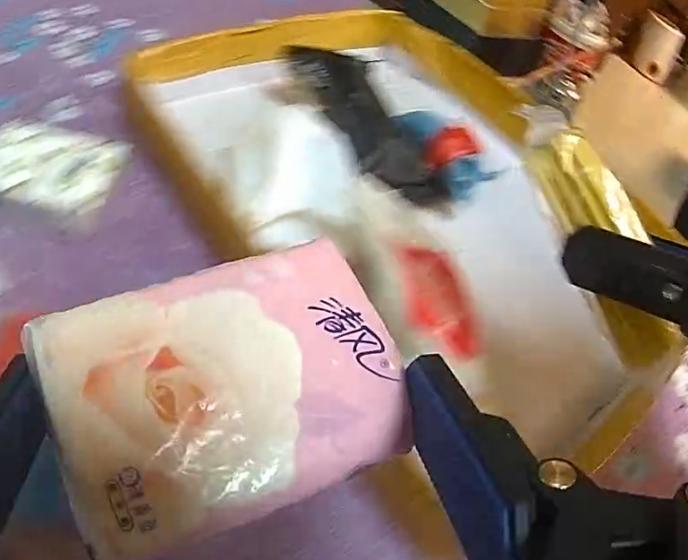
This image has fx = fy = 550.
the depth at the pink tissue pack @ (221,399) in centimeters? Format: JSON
{"estimate_cm": 10.4}
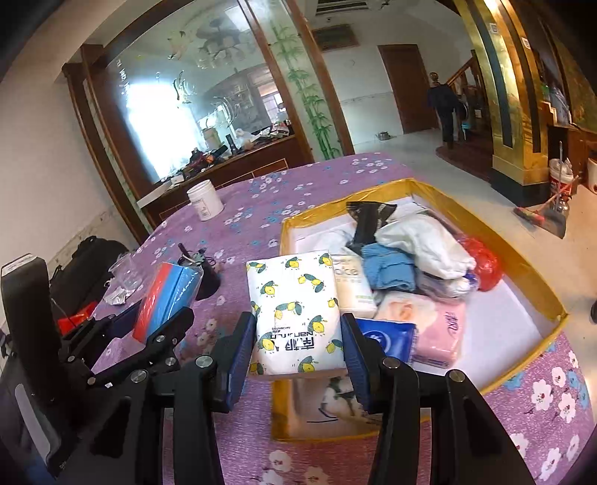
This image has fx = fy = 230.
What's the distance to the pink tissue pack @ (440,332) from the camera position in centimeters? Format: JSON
{"estimate_cm": 13.9}
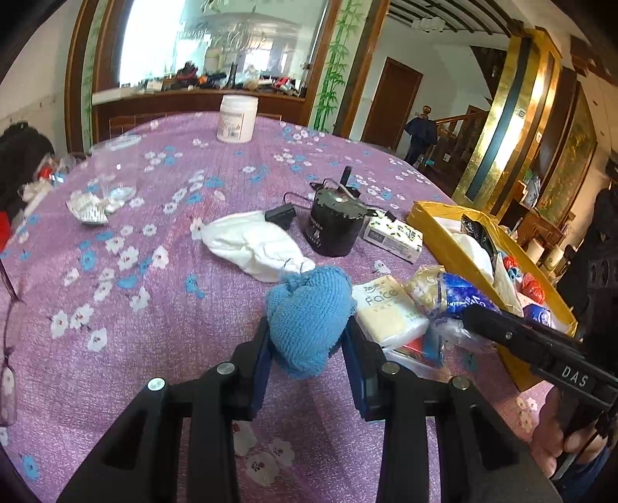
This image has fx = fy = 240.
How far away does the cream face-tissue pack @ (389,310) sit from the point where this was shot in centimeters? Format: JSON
{"estimate_cm": 16.8}
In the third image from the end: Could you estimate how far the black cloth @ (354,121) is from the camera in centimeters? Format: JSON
{"estimate_cm": 30.1}
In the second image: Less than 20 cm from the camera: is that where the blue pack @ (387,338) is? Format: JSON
{"estimate": true}
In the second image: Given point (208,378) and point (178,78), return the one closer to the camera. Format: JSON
{"estimate": "point (208,378)"}
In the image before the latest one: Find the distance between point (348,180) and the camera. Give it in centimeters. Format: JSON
{"estimate_cm": 53.9}
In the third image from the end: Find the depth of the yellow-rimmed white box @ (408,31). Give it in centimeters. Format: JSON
{"estimate_cm": 39.6}
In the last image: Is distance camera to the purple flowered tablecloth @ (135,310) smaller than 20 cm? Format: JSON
{"estimate": true}
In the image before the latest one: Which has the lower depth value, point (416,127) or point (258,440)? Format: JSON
{"estimate": "point (258,440)"}
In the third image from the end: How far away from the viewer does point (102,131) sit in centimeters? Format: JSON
{"estimate_cm": 29.6}
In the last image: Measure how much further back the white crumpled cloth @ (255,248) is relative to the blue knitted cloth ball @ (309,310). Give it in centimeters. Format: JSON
{"estimate_cm": 8.9}
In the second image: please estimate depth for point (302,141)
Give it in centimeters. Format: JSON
{"estimate_cm": 118.8}
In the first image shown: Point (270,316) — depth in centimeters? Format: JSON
{"estimate_cm": 11.7}
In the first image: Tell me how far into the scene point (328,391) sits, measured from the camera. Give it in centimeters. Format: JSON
{"estimate_cm": 11.3}
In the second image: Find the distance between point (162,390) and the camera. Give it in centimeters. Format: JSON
{"estimate_cm": 6.1}
